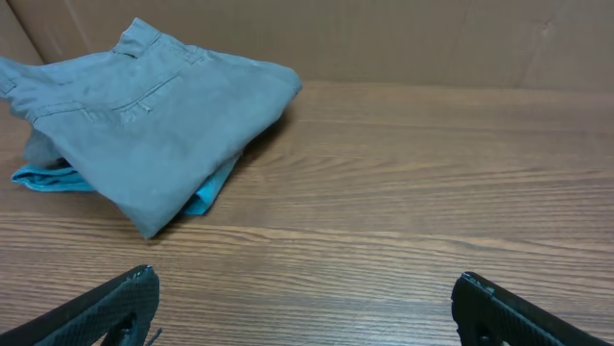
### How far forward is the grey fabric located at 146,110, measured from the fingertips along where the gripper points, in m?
0.263

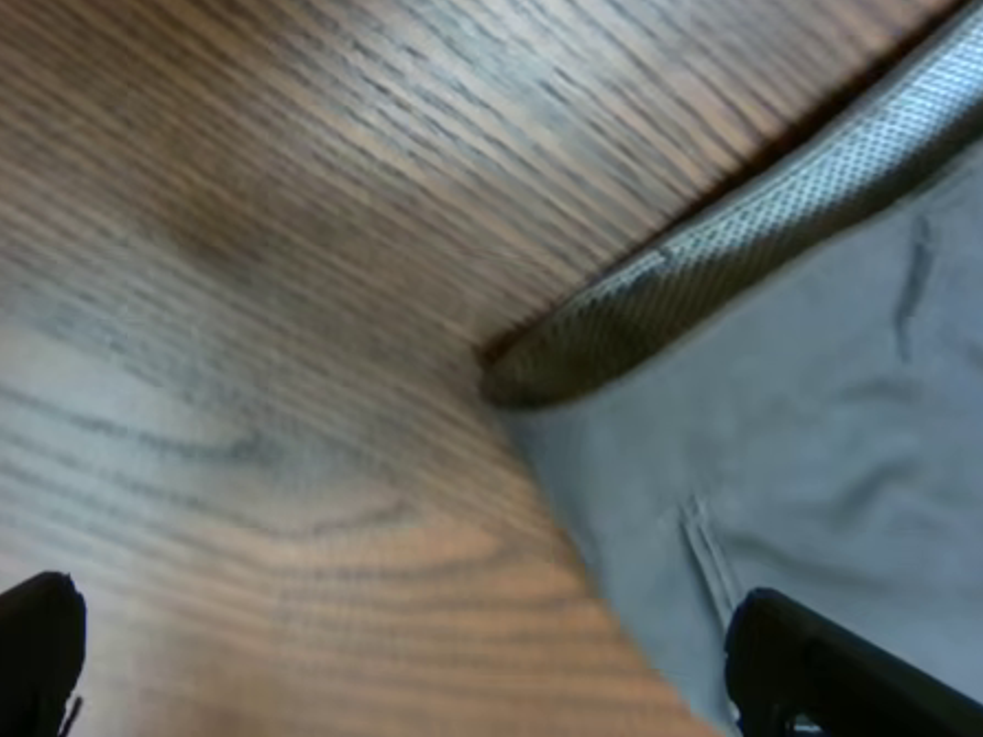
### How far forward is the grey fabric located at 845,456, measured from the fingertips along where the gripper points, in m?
0.079

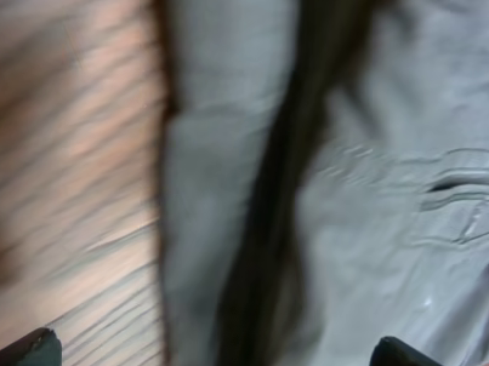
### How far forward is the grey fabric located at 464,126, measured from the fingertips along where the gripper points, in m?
0.106

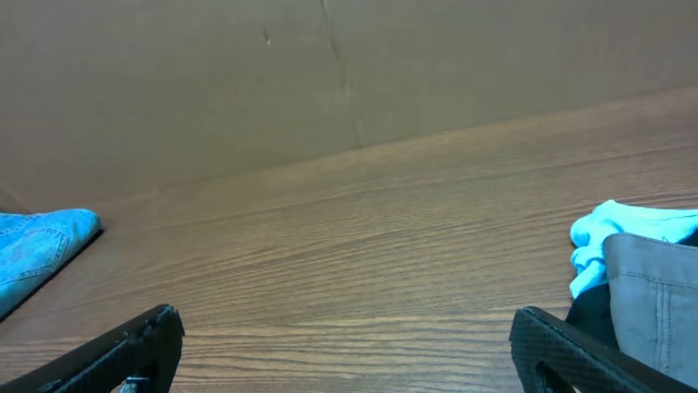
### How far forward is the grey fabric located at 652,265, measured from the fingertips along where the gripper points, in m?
0.125

